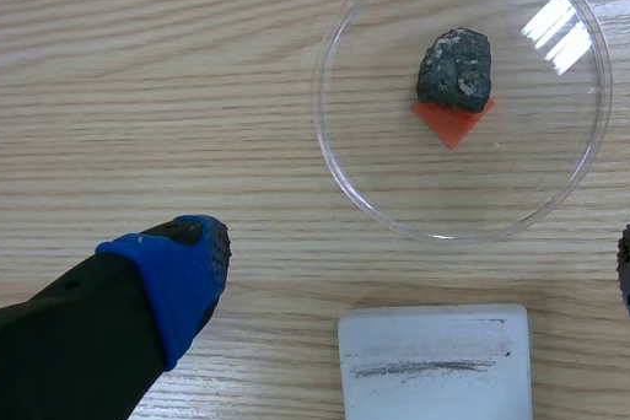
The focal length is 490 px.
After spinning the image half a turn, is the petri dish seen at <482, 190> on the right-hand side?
no

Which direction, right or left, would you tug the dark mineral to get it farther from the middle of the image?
right

